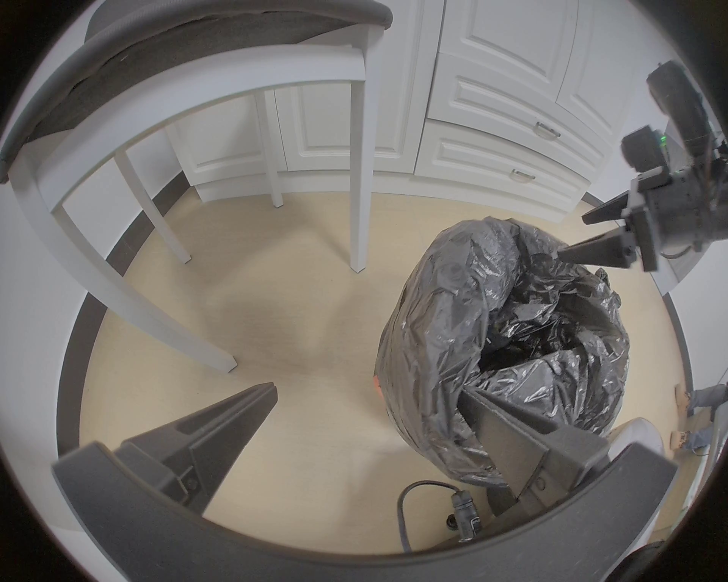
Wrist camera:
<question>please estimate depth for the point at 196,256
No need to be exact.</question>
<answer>Its depth is about 455 millimetres.</answer>
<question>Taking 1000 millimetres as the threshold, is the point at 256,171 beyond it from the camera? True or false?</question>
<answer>false</answer>
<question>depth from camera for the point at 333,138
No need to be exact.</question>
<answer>Somewhere near 471 millimetres.</answer>
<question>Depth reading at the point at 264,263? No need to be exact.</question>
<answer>Around 447 millimetres.</answer>
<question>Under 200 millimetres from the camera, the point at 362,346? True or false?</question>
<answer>false</answer>
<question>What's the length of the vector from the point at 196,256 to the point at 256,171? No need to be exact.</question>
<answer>roughly 332 millimetres</answer>
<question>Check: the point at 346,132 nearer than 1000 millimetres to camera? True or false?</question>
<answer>true</answer>
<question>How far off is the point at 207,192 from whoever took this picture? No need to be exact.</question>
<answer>Close to 574 millimetres.</answer>
